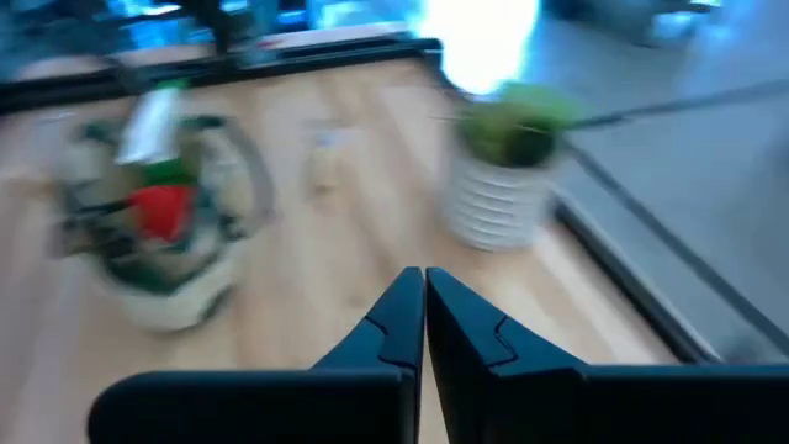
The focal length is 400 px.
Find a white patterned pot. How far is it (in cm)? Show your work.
Location: (497, 201)
Edge pixels: (442, 191), (546, 215)
Span in the image = sqrt((546 - 442)^2 + (215 - 191)^2) = 107 px
Actual span ≈ 11.8 cm
Distance = focal length * actual span / span in the image = 400 * 11.8 / 107 = 44.1 cm
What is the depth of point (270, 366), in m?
0.37
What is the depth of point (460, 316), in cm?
7.6
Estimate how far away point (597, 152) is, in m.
2.03
